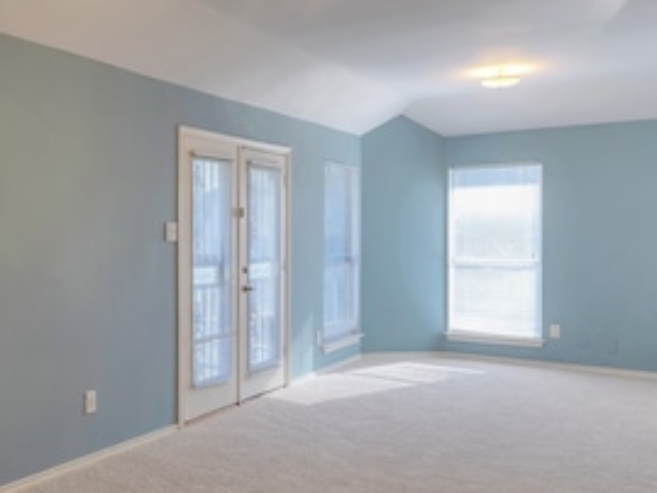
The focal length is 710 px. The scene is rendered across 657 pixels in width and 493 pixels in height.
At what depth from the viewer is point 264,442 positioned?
4.65 meters

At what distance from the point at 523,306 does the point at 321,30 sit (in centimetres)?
440

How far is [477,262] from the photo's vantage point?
27.8 ft

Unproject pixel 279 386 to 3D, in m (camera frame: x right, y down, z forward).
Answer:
(-0.45, 1.20, 6.15)

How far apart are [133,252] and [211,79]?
1.43 m

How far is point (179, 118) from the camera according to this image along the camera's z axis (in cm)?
483

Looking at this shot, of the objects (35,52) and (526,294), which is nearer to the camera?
(35,52)

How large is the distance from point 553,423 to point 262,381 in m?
2.09

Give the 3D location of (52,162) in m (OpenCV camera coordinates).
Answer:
(-1.52, -0.47, 3.71)

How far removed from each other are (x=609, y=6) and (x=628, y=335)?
3.85 m

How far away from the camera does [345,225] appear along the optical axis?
749 cm

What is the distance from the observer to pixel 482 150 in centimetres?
842

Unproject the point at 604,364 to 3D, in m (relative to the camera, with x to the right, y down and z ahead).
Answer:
(2.54, 1.16, 7.83)

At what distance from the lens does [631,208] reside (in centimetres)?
775

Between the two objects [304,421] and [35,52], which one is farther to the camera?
[304,421]

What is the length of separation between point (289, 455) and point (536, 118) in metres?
4.87

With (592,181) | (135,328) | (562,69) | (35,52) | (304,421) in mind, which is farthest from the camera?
(592,181)

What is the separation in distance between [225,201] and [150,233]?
38.6 inches

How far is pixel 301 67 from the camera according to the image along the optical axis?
5670mm

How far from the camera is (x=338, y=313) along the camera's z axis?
735 centimetres

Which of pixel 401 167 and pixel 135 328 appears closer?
pixel 135 328

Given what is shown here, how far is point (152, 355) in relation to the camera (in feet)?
14.9

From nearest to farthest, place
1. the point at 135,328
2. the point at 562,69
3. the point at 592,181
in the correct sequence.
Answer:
1. the point at 135,328
2. the point at 562,69
3. the point at 592,181
